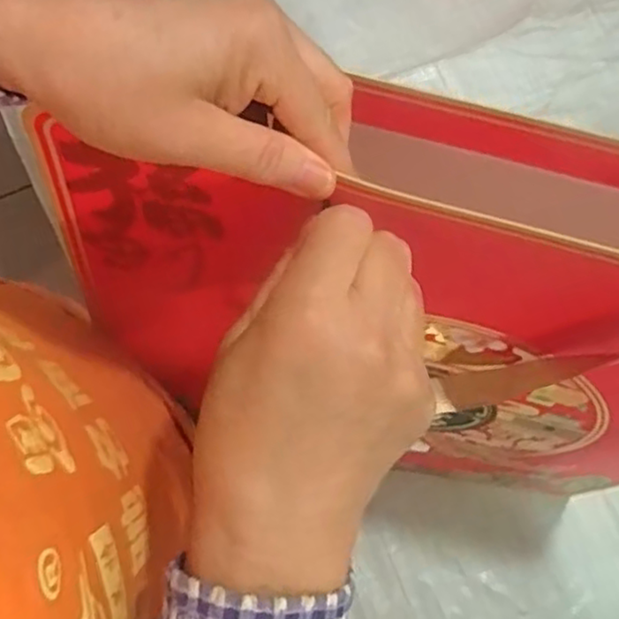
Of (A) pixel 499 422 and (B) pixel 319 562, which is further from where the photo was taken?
(A) pixel 499 422

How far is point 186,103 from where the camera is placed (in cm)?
21.4

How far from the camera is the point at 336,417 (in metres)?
0.234

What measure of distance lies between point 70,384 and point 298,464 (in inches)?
5.86

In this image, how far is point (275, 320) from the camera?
9.17 inches

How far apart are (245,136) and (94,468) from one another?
16.7cm

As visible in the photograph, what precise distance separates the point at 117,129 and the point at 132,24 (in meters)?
0.035

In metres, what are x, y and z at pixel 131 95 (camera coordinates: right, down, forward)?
(-0.058, -0.070, 0.208)

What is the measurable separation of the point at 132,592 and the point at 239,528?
0.093 m

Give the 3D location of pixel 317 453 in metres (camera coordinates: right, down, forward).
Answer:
(0.003, 0.045, 0.240)

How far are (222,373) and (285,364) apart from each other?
0.029 metres

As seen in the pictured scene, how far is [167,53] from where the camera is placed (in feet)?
0.677

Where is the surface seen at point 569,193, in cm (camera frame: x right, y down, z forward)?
(12.9, -5.9, 32.1)

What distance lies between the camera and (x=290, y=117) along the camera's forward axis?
0.235 m

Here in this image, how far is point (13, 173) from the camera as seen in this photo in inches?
50.93

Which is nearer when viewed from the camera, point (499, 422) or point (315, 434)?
point (315, 434)

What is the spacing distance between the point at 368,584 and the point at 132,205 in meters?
0.495

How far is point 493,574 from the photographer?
2.231 feet

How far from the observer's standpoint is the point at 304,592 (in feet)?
0.828

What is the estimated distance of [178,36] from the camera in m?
0.207
